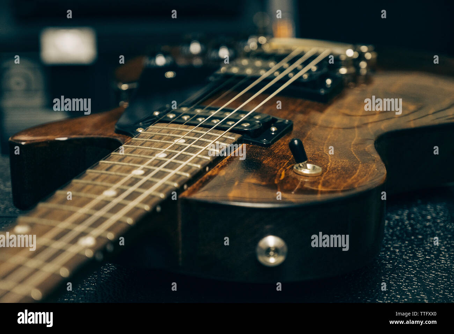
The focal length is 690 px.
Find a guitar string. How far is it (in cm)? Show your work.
Position in the image: (164, 179)
Edge pixels: (28, 281), (328, 49)
Size in pixels = sqrt((328 - 28)**2 + (281 - 49)**2) = 379 px
Physical size ~ 17.9 cm
Distance = focal length * physical size / size in pixels = 690 * 17.9 / 379 = 32.6 cm
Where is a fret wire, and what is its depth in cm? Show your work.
Position in the image: (57, 222)
Edge pixels: (17, 217), (112, 233)
Size in pixels = sqrt((112 - 17)**2 + (233 - 217)**2) = 96 px
Physical size ~ 4.3 cm
Distance = focal length * physical size / size in pixels = 690 * 4.3 / 96 = 30.9 cm
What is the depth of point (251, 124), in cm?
41.7
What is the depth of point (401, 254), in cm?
40.6
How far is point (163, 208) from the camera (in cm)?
32.8
